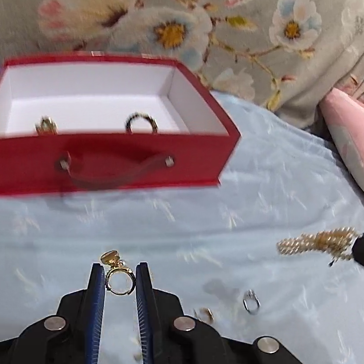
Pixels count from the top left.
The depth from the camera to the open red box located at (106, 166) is 31.5 centimetres.
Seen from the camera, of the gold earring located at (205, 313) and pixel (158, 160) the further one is pixel (158, 160).
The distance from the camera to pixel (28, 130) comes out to 38.1 centimetres.
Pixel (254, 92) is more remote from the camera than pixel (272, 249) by 34.2 centimetres.
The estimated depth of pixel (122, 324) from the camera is 21.3 centimetres.
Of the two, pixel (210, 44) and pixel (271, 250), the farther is pixel (210, 44).
